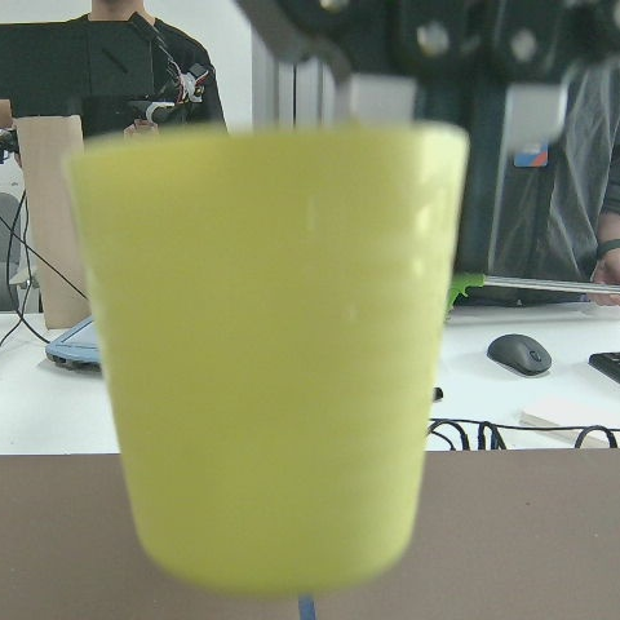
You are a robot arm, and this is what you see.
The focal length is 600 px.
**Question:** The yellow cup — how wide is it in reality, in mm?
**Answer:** Roughly 86 millimetres.

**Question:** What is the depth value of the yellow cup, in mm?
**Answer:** Close to 130 millimetres.

